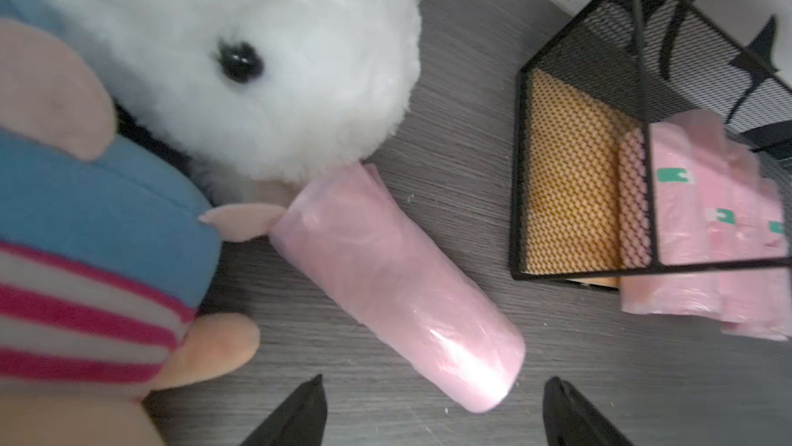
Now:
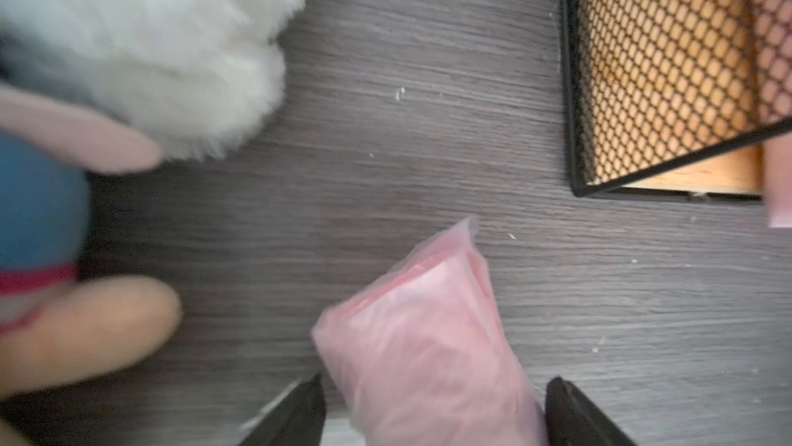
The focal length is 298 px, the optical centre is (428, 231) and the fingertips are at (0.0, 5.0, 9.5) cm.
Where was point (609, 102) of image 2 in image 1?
[537, 224]
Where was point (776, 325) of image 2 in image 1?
[625, 374]
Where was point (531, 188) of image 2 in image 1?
[486, 270]
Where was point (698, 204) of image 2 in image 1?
[584, 290]
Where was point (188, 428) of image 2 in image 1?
[236, 428]
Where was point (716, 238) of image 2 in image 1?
[594, 313]
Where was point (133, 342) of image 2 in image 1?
[236, 359]
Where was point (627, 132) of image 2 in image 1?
[544, 248]
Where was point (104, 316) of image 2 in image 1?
[227, 340]
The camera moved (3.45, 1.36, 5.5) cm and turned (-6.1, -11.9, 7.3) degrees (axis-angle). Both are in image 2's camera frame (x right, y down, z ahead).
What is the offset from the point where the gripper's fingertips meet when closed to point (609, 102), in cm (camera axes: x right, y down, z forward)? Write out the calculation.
Same point in image 1: (537, 224)
Lens distortion: small, but non-square pixels can throw off triangulation
Depth ≈ 12.1 cm
Right of the camera ≈ 7.3 cm
Down from the camera ≈ -4.9 cm
From the fingertips = (right, down, depth) - fingertips = (7.3, -4.9, 12.1) - (0.0, 5.0, 9.5) = (7.3, -9.9, 2.6) cm
Between the fingers? no
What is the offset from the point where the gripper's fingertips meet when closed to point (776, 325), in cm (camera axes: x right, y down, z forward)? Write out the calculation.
Same point in image 1: (625, 374)
Lens distortion: small
Without the rotation = (625, 374) rotated by (6.1, 11.9, -7.3) degrees = (736, 326)
Disparity in x = 736 - 776 = -40 px
Pixels from centre = 736 - 428 = 308 px
Depth = (focal length · move right - pixels from centre · move ahead) / disparity = (298 · 3.45 - 308 · 5.5) / (-40) = (1028.1 - 1694) / (-40) = -665.9 / (-40) = 16.6 cm
Right of the camera ≈ 19.4 cm
Down from the camera ≈ 4.9 cm
From the fingertips = (right, down, depth) - fingertips = (19.4, 4.9, 16.6) - (0.0, 5.0, 9.5) = (19.4, -0.1, 7.1) cm
Between the fingers? no
